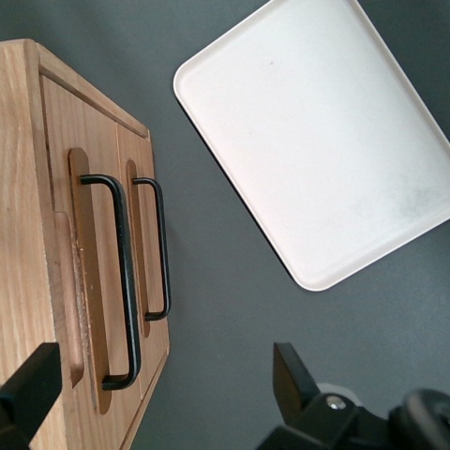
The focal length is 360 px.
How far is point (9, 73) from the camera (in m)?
0.21
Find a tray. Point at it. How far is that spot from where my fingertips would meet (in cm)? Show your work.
Where the fingertips would meet: at (162, 349), depth: about 15.5 cm
Tray: at (329, 145), depth: about 50.2 cm
Forward = object depth - fingertip depth = 50.2 - 15.5 = 34.7 cm
Right of the fingertips: about 21.1 cm
Down from the fingertips: about -16.4 cm
Total distance = sqrt(forward^2 + right^2 + down^2) = sqrt(34.7^2 + 21.1^2 + (-16.4)^2) = 43.8 cm
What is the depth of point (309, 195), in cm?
51.2
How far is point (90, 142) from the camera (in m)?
0.30
